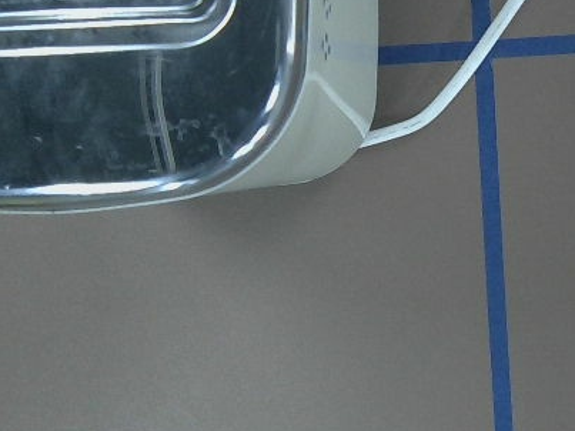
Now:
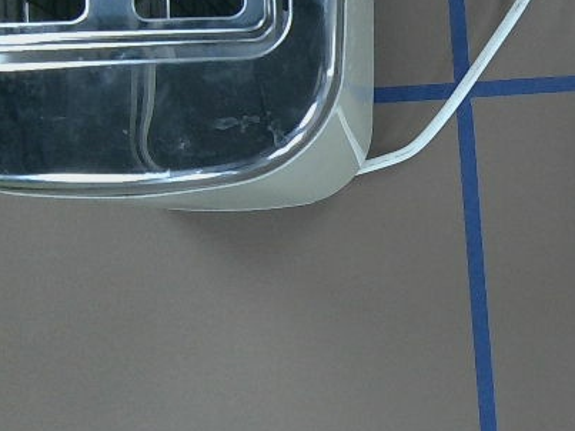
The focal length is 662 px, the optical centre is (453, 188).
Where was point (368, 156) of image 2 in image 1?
[373, 126]
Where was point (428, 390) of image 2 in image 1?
[439, 383]
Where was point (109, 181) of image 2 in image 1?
[24, 198]
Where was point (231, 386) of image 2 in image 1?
[228, 373]
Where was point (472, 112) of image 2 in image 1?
[494, 75]
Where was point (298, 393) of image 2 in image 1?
[299, 382]
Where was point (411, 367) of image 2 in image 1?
[420, 359]
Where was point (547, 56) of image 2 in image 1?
out of view
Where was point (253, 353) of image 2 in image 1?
[250, 339]
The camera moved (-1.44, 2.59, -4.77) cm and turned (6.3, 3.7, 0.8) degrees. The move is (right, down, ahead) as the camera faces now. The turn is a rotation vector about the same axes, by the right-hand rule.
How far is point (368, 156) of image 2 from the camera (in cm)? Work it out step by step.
Same point in image 1: (373, 126)
Lens distortion: small
With the camera's turn undone = (373, 126) rotated by (-6.3, -3.7, -0.8) degrees = (329, 200)
Parallax in y = 200 - 156 = 44 px
Pixels from centre = 200 - 188 = 12 px
Depth = (focal length * move down - pixels from centre * move ahead) / parallax = (662 * 2.59 - 12 * (-4.77)) / 44 = (1714.58 - (-57.24)) / 44 = 1771.82 / 44 = 40.3 cm
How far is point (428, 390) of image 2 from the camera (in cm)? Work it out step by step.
Same point in image 1: (439, 383)
Lens distortion: small
With the camera's turn undone = (439, 383) rotated by (-6.3, -3.7, -0.8) degrees = (398, 466)
Parallax in y = 466 - 390 = 76 px
Pixels from centre = 466 - 188 = 278 px
Depth = (focal length * move down - pixels from centre * move ahead) / parallax = (662 * 2.59 - 278 * (-4.77)) / 76 = (1714.58 - (-1326.06)) / 76 = 3040.64 / 76 = 40.0 cm
